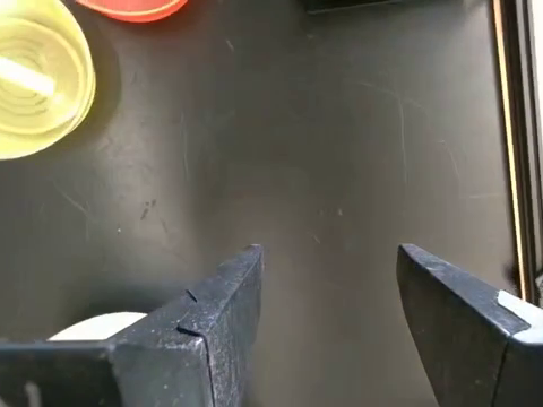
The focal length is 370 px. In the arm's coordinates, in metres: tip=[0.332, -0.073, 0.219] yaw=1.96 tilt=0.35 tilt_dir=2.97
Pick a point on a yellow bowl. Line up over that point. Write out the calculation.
Yellow bowl: at (18, 62)
Going straight down, the gripper lands at: (267, 207)
Error right in the image ≈ -0.183 m
Error up in the image ≈ 0.108 m
Image right, in the arm's axes = (cos(yaw), sin(yaw)) = (cos(1.96), sin(1.96)) = (-0.379, 0.925)
Image up, in the arm's axes = (-sin(yaw), cos(yaw)) = (-0.925, -0.379)
Move = error right · image right + error up · image up = -0.183 · (-0.379, 0.925) + 0.108 · (-0.925, -0.379) = (-0.031, -0.210) m
Goal = tip + move = (0.332, -0.073) + (-0.031, -0.210) = (0.301, -0.283) m
Length of the move = √((-0.031)² + (-0.210)²) = 0.212 m
Lined up to begin with (within 0.02 m)? 0.212 ≥ 0.02, so no
